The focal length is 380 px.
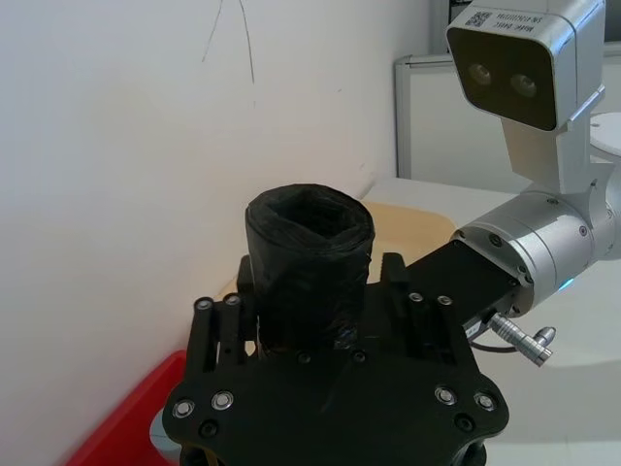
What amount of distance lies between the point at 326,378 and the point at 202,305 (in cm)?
6.2

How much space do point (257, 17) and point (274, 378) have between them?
51.4 centimetres

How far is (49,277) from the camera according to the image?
1.063 ft

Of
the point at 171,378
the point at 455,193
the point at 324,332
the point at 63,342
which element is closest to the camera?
the point at 324,332

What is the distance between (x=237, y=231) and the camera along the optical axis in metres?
0.537

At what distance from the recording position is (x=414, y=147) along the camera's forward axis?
1.072 m

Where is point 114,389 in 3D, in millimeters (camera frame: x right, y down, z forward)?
(-202, 161, 392)

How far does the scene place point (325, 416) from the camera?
0.353 ft

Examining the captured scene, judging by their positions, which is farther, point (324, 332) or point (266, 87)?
point (266, 87)

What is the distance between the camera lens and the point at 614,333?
51.7 cm

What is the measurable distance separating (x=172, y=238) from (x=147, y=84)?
16.5 centimetres

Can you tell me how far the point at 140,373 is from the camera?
41.8 centimetres

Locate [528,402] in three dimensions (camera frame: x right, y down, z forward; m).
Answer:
(0.255, 0.196, 0.441)

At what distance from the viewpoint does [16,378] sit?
31.0 centimetres

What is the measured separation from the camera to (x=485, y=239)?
219 millimetres

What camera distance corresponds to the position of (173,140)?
1.376 feet

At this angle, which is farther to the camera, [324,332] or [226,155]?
[226,155]

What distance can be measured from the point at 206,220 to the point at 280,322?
1.168ft

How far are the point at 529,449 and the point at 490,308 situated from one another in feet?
1.003

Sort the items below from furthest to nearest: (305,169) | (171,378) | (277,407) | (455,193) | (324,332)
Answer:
(455,193)
(305,169)
(171,378)
(324,332)
(277,407)

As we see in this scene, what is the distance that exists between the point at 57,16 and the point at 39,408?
0.328m

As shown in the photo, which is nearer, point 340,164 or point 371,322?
point 371,322

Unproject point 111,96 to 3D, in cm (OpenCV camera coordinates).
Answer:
(-18.3, -12.7, 34.9)
